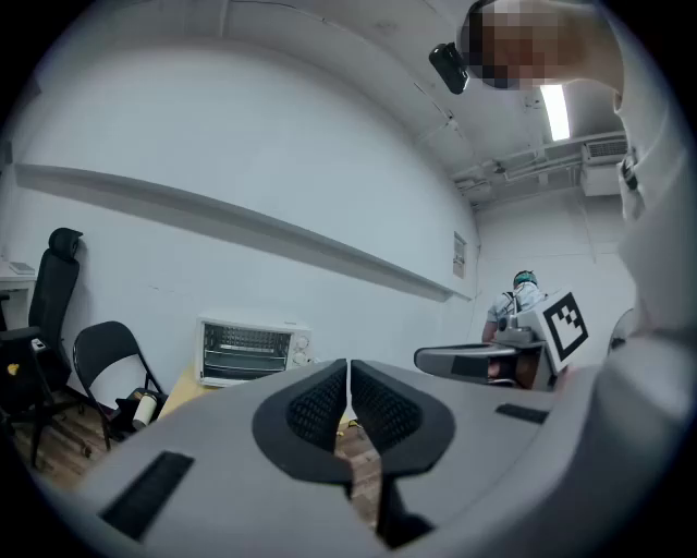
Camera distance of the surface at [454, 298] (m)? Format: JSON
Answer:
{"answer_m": 2.15}
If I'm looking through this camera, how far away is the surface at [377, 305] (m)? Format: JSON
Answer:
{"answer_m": 1.39}
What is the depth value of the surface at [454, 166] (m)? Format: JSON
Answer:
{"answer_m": 1.87}
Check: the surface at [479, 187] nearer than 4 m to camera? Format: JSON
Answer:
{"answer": true}
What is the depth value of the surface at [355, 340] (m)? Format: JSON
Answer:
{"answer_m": 1.26}
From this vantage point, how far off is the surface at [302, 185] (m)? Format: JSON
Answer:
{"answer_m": 0.88}
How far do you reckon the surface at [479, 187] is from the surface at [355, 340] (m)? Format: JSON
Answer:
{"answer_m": 2.88}
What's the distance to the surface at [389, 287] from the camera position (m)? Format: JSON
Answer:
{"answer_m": 1.47}
